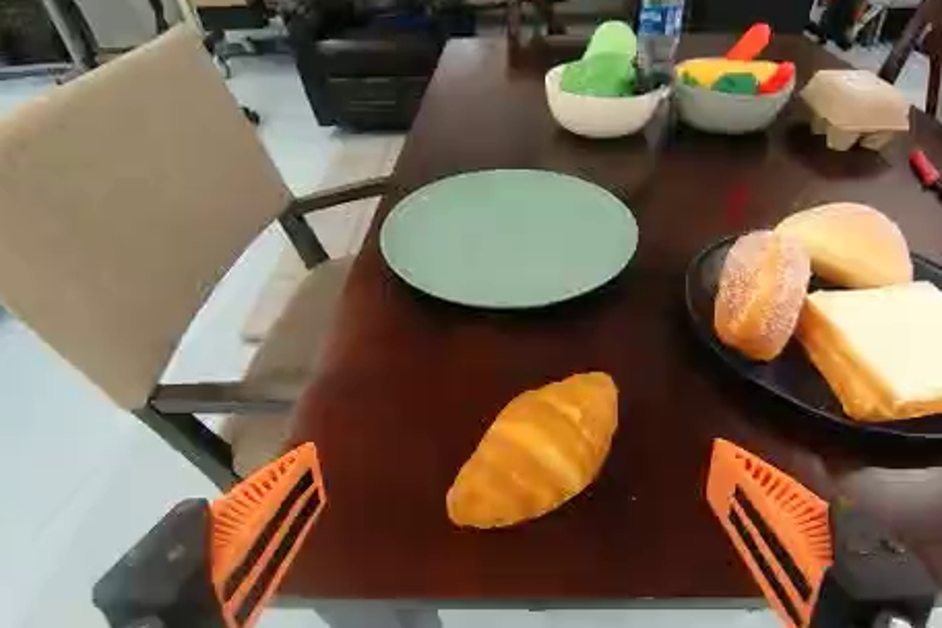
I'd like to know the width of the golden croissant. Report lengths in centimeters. 6.4
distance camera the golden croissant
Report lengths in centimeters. 28.5
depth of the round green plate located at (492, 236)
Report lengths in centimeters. 50.9
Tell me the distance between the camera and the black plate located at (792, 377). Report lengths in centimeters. 37.1
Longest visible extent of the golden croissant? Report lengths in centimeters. 12.0
